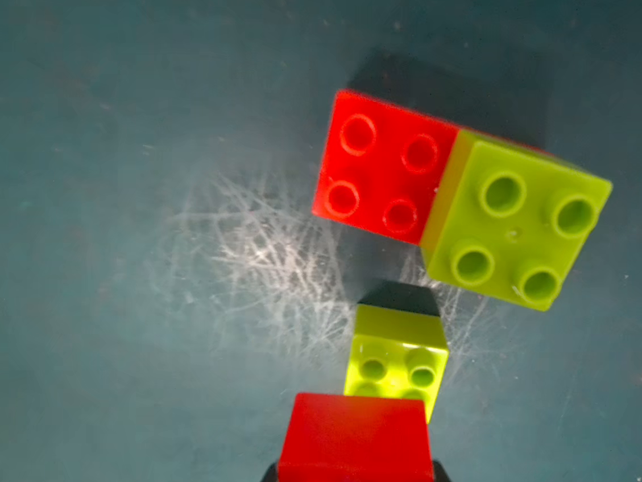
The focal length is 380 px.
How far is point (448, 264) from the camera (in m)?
0.090
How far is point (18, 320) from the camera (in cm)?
15.4
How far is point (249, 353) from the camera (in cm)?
15.3
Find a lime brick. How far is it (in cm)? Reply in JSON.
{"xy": [398, 344], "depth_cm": 12.3}
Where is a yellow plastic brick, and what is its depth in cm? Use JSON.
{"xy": [516, 209], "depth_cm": 8.3}
